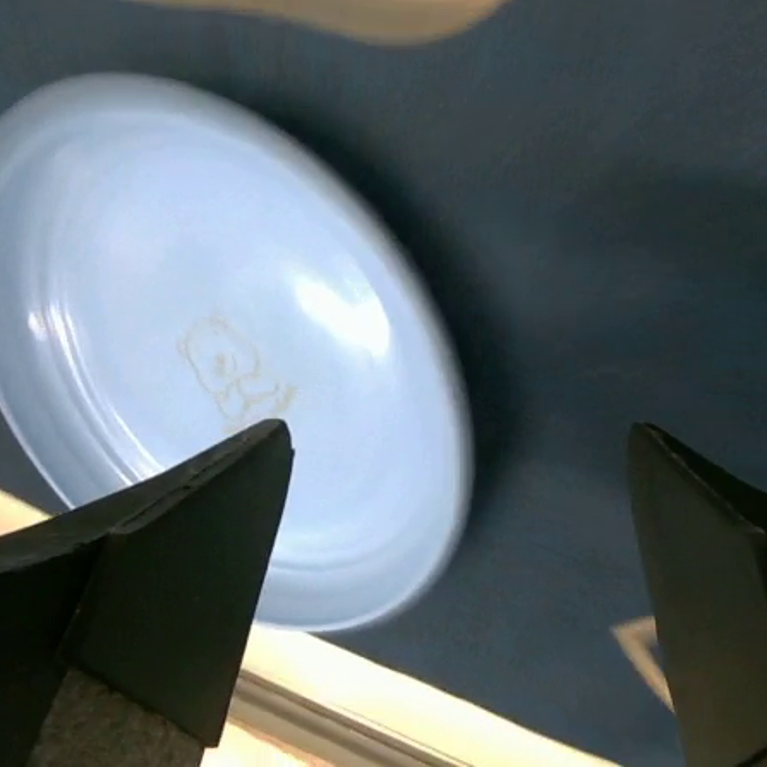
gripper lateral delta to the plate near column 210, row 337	left by 0.097 m
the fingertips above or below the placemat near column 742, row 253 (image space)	below
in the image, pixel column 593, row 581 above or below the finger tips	below
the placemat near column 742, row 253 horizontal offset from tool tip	right by 0.075 m
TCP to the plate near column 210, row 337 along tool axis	0.084 m
